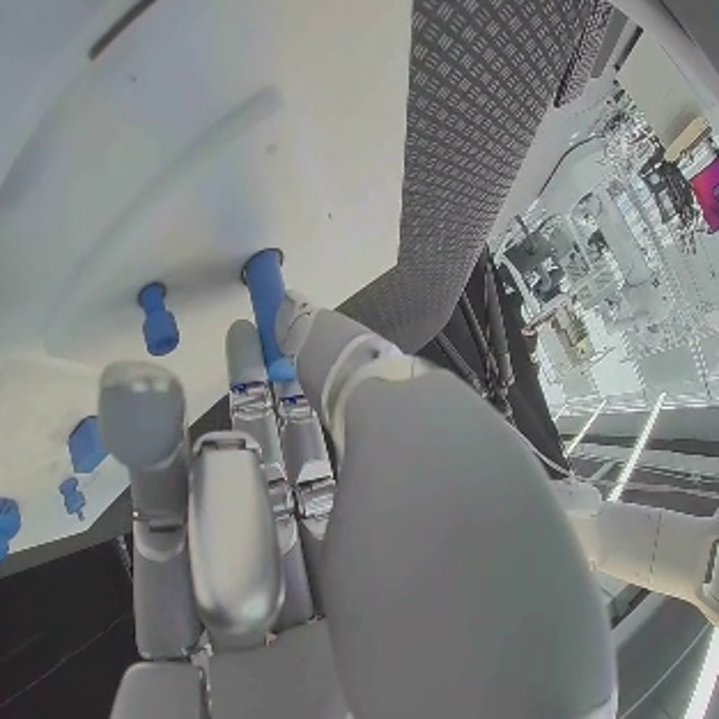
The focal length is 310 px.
**Question:** In terms of depth, which comes first from the camera: the spot at pixel x=348, y=308 or the spot at pixel x=132, y=219?
**Answer:** The spot at pixel x=132, y=219

**Question:** how far away is the spot at pixel x=120, y=563 from the camera in this shot
**Answer:** Approx. 657 millimeters

**Question:** I want to know how far the spot at pixel x=212, y=343 is from the camera.
**Answer:** Approx. 166 millimeters

